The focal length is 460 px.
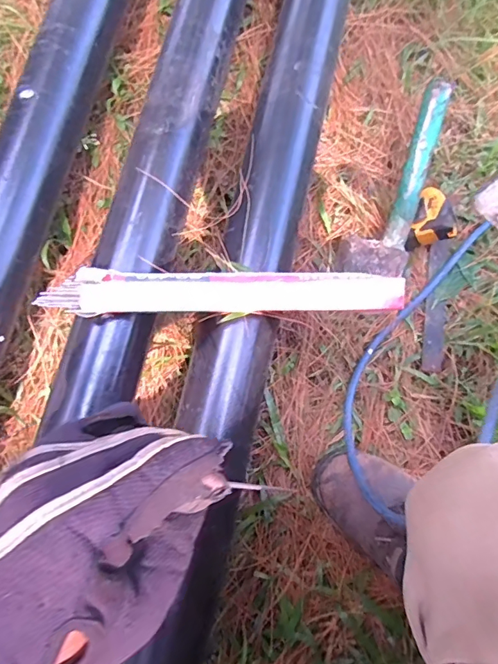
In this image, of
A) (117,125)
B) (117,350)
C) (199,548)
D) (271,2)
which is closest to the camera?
(199,548)

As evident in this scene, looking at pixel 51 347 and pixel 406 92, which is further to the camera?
pixel 406 92

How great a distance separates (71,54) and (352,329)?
503 mm

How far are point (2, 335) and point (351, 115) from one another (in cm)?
59.5

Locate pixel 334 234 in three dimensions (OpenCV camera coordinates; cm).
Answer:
(12.4, -14.3, 66.4)

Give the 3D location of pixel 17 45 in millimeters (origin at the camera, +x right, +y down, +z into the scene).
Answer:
(-354, -438, 697)

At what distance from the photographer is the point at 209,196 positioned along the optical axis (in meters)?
0.674

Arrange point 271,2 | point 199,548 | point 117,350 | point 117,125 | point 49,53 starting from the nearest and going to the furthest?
point 199,548, point 117,350, point 49,53, point 117,125, point 271,2

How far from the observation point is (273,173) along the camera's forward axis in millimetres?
527

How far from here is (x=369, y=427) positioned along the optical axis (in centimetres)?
61.7

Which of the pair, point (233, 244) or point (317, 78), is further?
point (317, 78)

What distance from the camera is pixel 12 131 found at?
1.725ft

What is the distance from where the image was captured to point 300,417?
621mm

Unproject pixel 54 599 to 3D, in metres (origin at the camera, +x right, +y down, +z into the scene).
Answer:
(-0.071, 0.098, 0.167)

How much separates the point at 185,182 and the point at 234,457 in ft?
1.039

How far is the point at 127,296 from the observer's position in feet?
1.499

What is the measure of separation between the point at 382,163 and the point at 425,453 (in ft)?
1.400

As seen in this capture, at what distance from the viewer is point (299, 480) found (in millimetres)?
591

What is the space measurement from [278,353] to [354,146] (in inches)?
13.58

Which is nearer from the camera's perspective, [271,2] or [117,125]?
[117,125]

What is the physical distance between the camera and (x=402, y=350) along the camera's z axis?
64.1 cm

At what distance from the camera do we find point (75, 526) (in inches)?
6.75

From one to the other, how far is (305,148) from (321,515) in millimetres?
462
